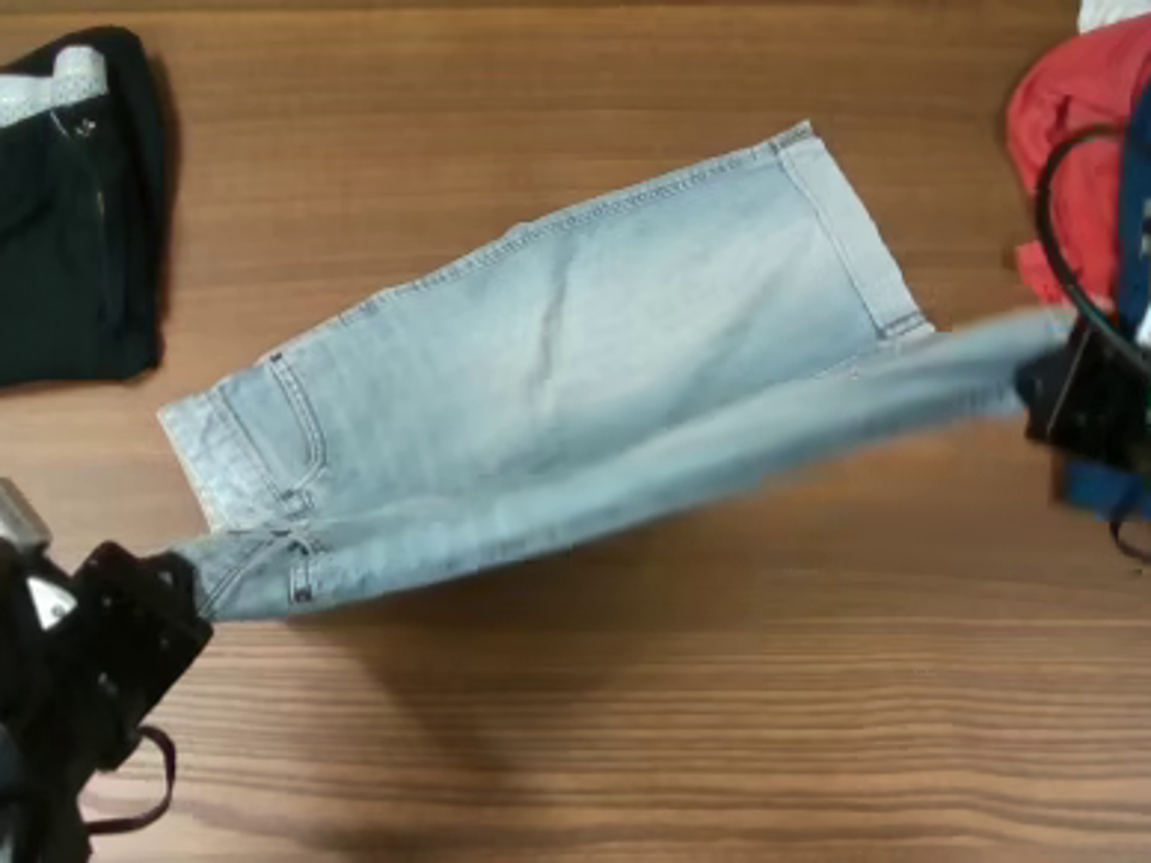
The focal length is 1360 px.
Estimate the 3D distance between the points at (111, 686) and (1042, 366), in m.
0.492
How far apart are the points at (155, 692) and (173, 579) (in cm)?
8.6
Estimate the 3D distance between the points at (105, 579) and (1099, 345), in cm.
46.7
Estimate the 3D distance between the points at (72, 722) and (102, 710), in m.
0.020
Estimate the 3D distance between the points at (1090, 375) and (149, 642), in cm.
45.2
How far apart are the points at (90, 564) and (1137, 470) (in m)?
0.489
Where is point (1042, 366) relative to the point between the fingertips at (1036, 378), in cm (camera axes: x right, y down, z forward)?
-0.1, -0.5, -1.3
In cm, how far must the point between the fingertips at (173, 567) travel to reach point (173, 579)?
1.8
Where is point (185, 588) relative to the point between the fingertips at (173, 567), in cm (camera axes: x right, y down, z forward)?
1.2, 1.0, -1.9
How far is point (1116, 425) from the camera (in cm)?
62.0
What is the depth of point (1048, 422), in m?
0.624
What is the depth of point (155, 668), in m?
0.638
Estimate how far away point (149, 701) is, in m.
0.647
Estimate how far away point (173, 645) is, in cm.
63.1
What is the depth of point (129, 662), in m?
0.619
